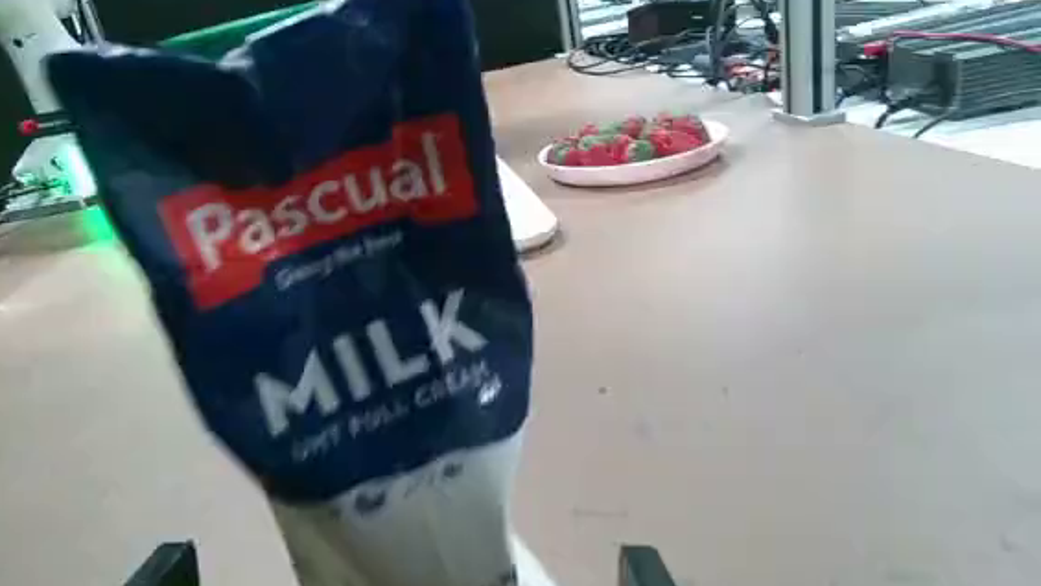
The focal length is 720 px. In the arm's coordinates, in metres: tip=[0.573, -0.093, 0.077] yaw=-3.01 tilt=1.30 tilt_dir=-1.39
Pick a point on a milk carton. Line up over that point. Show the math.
Milk carton: pixel (360, 354)
Where the gripper would land: below the picture
Error right in the picture ≈ 0.001 m
Error up in the picture ≈ -0.007 m, ignoring height (the point only appears above the landing spot because of the viewpoint)
Picture right, in the arm's axes = (cos(yaw), sin(yaw)) = (cos(-3.01), sin(-3.01)) = (-0.991, -0.131)
Picture up, in the arm's axes = (-sin(yaw), cos(yaw)) = (0.131, -0.991)
Move = error right × picture right + error up × picture up = 0.001 × (-0.991, -0.131) + (-0.007) × (0.131, -0.991) = (-0.002, 0.007) m
New position = tip + move = (0.573, -0.093) + (-0.002, 0.007) = (0.571, -0.086) m
Length of the move = √((-0.002)² + 0.007²) = 0.007 m
Lined up before the move (within 0.02 m)? 0.007 < 0.02, so yes
